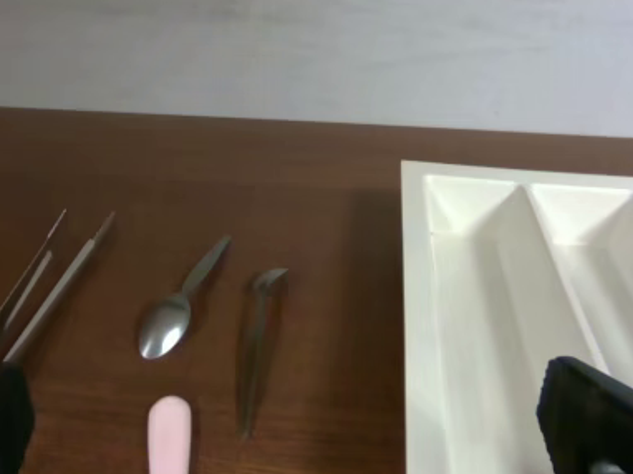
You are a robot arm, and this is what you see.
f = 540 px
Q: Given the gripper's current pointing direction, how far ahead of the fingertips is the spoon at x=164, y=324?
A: 19.6 cm
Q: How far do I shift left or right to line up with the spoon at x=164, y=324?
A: left by 7.8 cm
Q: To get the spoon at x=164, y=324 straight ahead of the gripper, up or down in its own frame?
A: down
